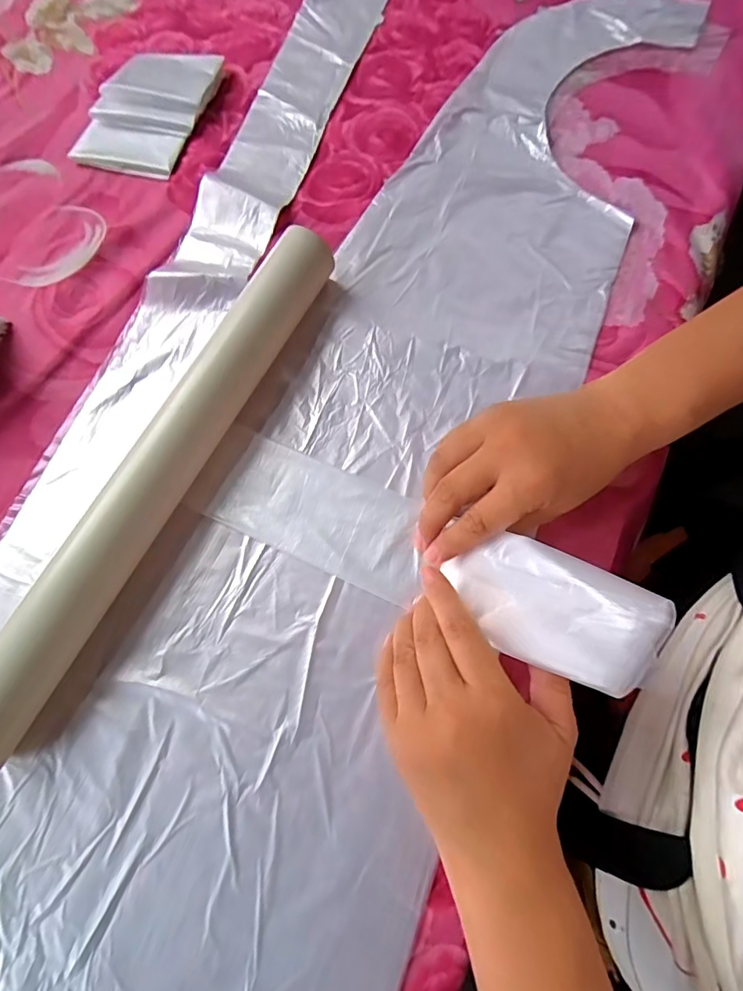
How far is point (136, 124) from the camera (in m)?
0.38
